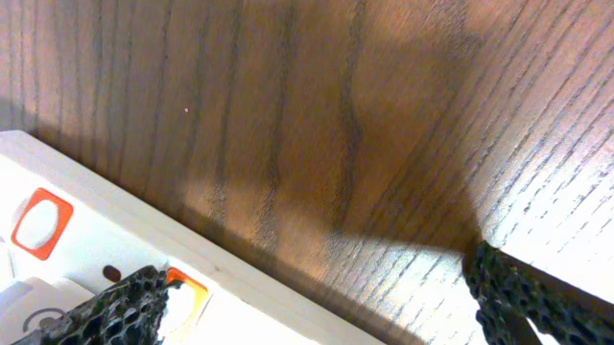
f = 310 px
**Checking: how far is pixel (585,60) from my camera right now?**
~7.4 cm

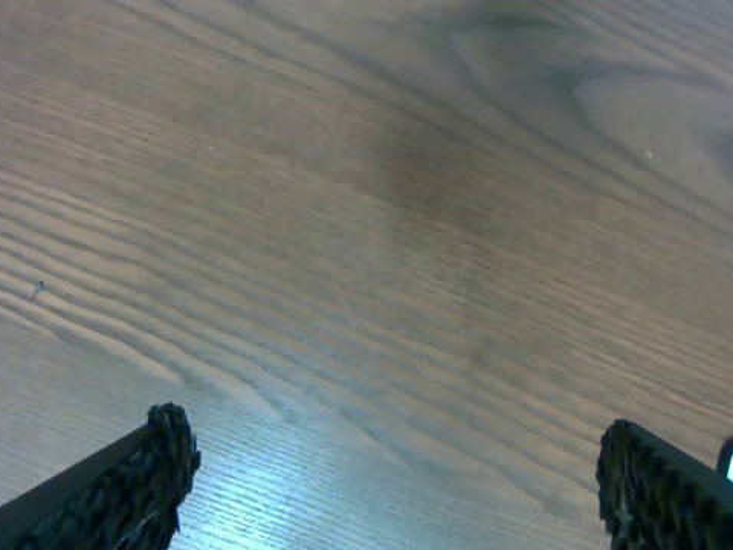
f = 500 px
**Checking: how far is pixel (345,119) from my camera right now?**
~30.2 cm

